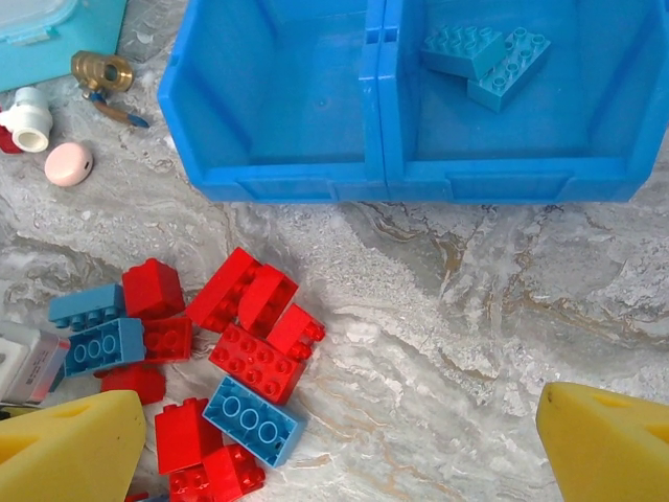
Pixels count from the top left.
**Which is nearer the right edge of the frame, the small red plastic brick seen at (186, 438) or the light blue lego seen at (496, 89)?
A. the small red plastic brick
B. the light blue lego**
B.

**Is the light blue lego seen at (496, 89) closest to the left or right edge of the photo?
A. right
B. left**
A.

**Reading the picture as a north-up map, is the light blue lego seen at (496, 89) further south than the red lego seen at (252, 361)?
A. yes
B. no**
B.

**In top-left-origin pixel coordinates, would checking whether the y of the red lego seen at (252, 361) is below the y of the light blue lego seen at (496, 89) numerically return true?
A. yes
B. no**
B.

